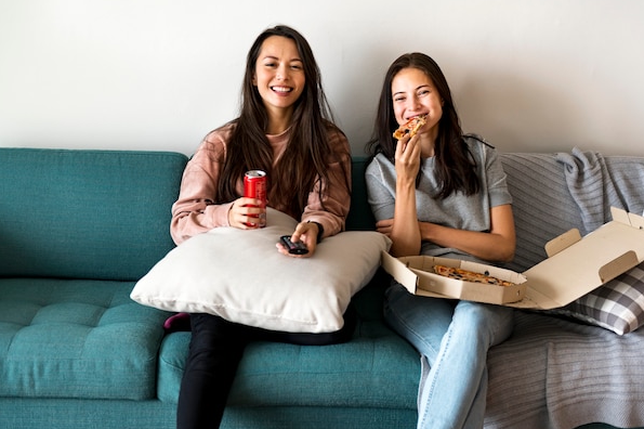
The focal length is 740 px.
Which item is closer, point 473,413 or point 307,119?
point 473,413

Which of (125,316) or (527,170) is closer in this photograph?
(125,316)

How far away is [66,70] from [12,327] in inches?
39.3

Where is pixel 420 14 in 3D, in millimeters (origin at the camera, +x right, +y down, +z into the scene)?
(346, -702, 2606)

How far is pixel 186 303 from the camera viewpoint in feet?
6.23

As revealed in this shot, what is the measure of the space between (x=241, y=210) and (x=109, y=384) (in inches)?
22.5

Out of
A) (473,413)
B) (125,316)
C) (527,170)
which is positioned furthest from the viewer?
(527,170)

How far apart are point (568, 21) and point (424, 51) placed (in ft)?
1.71

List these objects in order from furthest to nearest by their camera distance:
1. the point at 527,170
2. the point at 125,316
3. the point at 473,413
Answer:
the point at 527,170 > the point at 125,316 > the point at 473,413

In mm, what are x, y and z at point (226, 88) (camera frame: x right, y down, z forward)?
(-339, -449, 2636)

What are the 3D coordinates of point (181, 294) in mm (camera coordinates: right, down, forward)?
(-360, 204, 1897)

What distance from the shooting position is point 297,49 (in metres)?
2.33

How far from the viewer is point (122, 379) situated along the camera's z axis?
6.25ft

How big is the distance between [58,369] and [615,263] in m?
1.48

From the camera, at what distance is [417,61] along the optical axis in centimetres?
234

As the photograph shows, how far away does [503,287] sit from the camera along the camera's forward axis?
185 cm

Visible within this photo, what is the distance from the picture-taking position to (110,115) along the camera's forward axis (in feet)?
8.70

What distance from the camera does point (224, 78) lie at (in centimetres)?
263

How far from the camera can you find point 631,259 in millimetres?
2006

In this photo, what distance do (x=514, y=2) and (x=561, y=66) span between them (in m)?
0.29

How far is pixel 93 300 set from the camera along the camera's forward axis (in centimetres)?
228

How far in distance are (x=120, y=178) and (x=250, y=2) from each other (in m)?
0.75

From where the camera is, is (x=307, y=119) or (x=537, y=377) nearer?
(x=537, y=377)
